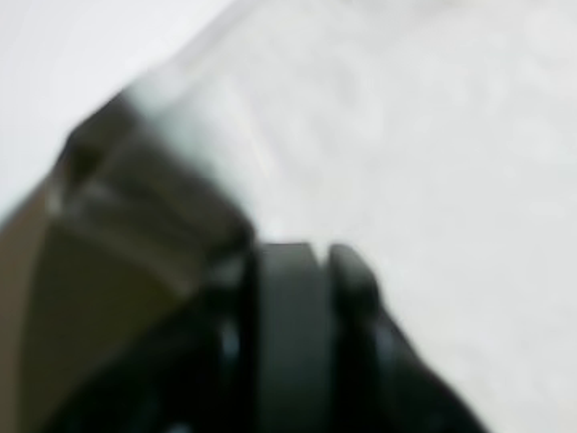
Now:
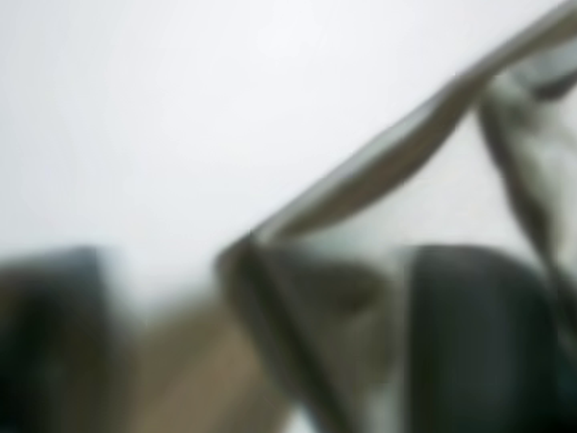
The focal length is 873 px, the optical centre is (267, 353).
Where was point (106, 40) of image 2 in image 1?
out of view
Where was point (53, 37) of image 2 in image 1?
out of view
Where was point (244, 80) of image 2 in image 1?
out of view
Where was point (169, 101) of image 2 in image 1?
[80, 10]
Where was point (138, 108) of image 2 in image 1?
[62, 16]
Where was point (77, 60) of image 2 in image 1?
out of view
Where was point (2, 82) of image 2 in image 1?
out of view
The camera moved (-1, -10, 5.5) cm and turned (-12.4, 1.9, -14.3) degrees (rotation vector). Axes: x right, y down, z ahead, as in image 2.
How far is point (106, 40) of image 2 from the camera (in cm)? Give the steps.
Same point in image 1: out of view, so can't triangulate
Depth ≈ 13.2 cm
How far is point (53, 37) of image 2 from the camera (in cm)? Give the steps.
Same point in image 1: out of view, so can't triangulate
Depth ≈ 12.8 cm
